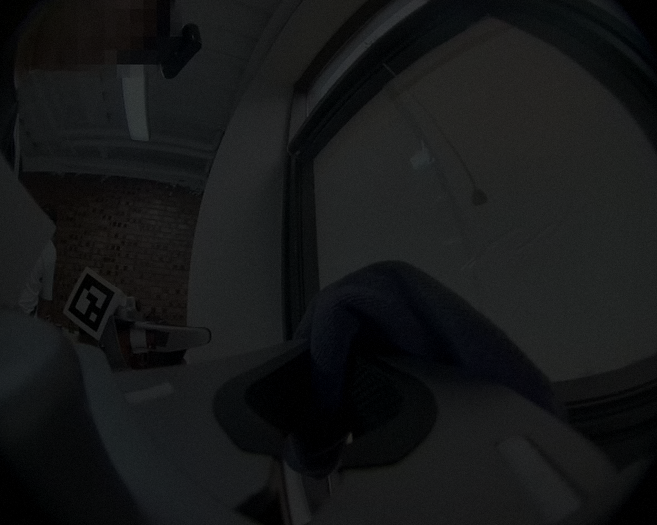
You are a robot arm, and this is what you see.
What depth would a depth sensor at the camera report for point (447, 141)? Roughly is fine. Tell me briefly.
Its depth is about 23 centimetres.

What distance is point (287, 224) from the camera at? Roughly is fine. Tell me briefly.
About 56 centimetres from the camera.

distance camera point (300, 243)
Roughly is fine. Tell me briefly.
Close to 51 centimetres.

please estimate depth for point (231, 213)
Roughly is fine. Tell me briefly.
It's 49 centimetres away.

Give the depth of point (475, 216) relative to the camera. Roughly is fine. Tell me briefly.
Point (475, 216) sits about 20 centimetres away.

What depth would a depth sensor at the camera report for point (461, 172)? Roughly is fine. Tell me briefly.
Around 22 centimetres.

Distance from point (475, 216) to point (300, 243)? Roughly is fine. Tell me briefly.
I'd say 44 centimetres.

